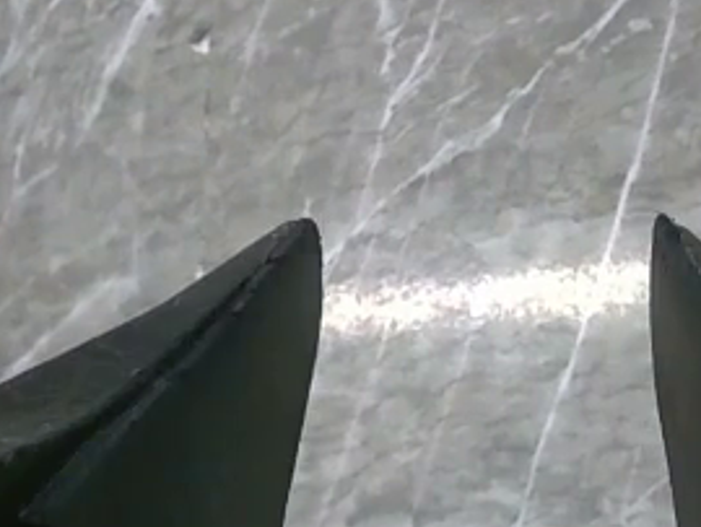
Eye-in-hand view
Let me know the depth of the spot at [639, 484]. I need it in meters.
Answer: Roughly 0.349 meters from the viewpoint.
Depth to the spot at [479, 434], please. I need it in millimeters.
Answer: About 381 millimeters.
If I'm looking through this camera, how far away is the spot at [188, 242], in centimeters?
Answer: It's 45.9 centimeters away.
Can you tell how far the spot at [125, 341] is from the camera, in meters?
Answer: That's 0.106 meters.
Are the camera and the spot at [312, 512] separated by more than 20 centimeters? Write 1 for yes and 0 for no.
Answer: 1
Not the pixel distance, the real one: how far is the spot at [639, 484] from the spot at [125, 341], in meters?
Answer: I'd say 0.279 meters.
